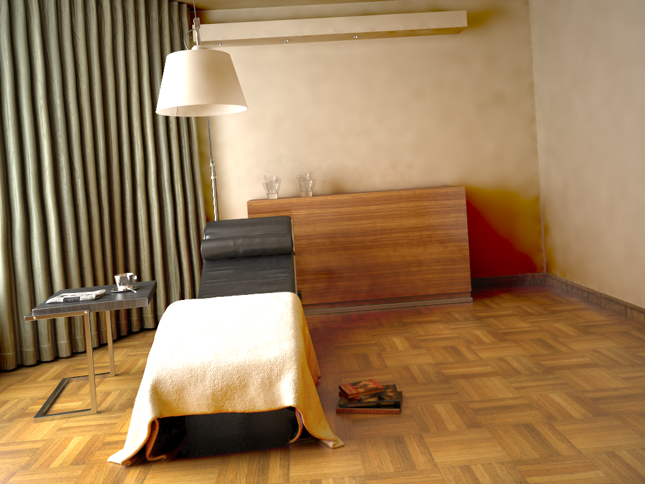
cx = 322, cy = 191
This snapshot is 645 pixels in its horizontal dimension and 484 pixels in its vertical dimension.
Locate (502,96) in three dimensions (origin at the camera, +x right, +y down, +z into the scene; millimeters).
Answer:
(1526, -812, 4720)

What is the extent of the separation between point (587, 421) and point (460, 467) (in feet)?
2.09

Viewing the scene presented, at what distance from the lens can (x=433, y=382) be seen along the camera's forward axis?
8.92ft

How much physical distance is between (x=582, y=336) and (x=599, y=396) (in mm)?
911

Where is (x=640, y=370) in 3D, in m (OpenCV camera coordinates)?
(1.54, 0.87, 2.69)

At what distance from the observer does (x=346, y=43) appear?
4.64 metres

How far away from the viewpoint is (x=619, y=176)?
3.60 meters

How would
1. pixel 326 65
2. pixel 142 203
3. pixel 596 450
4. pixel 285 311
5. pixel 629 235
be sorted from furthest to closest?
pixel 326 65 → pixel 142 203 → pixel 629 235 → pixel 285 311 → pixel 596 450

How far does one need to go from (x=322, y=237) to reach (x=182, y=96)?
1.95 metres

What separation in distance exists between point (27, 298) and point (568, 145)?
12.8 ft

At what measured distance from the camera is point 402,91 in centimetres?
467

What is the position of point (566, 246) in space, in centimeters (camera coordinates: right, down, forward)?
(192, 43, 437)

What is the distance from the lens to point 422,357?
3098 millimetres

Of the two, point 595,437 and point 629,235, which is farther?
point 629,235

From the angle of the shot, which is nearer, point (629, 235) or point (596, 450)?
point (596, 450)

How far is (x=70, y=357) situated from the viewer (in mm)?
3570

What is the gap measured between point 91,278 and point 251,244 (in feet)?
3.77

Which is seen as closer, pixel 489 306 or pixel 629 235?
pixel 629 235

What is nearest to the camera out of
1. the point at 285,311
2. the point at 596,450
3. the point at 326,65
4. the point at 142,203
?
the point at 596,450

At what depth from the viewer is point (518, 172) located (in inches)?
187

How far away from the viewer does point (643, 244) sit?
11.2 feet

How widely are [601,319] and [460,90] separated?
2109 mm

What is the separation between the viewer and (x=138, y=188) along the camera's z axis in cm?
405
